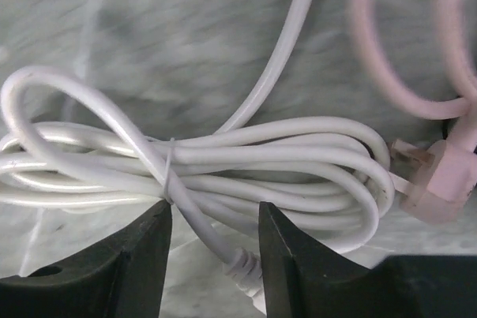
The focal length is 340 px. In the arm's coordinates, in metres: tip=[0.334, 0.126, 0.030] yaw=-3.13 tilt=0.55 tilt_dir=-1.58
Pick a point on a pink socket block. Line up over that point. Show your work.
Pink socket block: pixel (443, 181)
Going straight down, the gripper lands at: (216, 208)
Offset right in the picture ≈ 0.093 m
Offset up in the picture ≈ 0.015 m
Picture right, in the arm's axes = (cos(yaw), sin(yaw)) = (cos(-3.13), sin(-3.13)) = (-1.000, -0.012)
Picture up, in the arm's axes = (-sin(yaw), cos(yaw)) = (0.012, -1.000)
Move = offset right * picture right + offset up * picture up = 0.093 * (-1.000, -0.012) + 0.015 * (0.012, -1.000) = (-0.093, -0.016) m
Goal = tip + move = (0.334, 0.126) + (-0.093, -0.016) = (0.241, 0.110) m
Length of the move = sqrt((-0.093)^2 + (-0.016)^2) = 0.094 m
Already lined up (within 0.02 m)? 0.094 >= 0.02, so no
